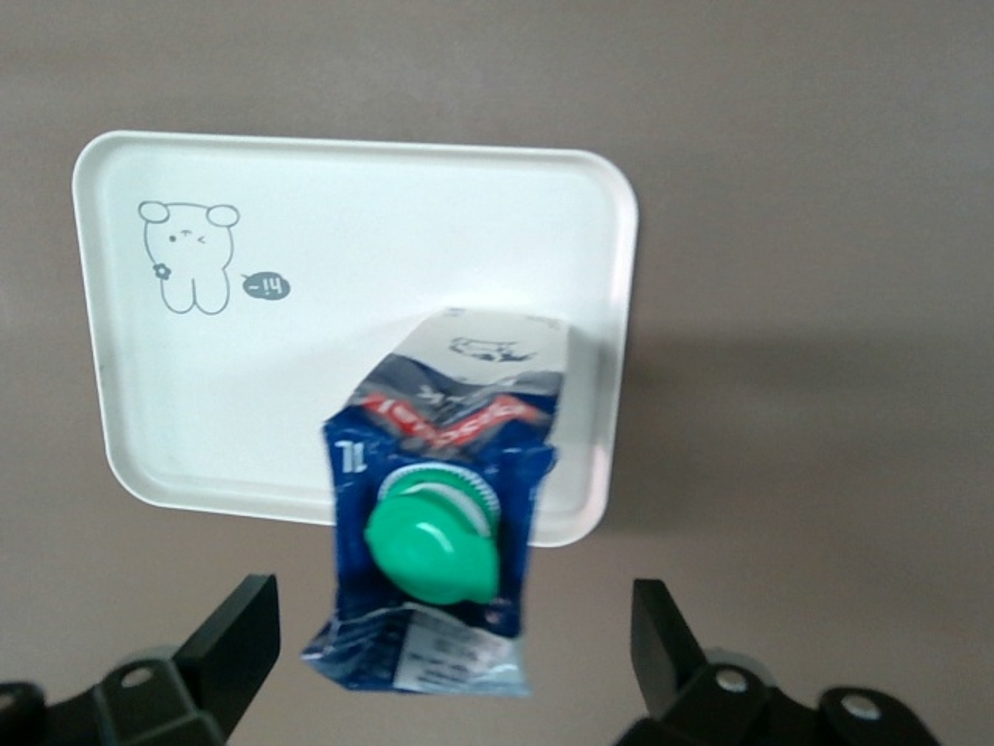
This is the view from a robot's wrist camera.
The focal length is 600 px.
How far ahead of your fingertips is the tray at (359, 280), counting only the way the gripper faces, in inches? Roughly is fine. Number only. 7
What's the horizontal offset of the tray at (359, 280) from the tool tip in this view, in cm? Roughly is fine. left by 7
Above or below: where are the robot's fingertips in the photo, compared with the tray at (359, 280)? below
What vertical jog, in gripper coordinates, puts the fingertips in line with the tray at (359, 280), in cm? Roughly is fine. up by 9
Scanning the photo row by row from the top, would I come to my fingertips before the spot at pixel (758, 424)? no
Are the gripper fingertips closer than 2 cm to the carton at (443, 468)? no
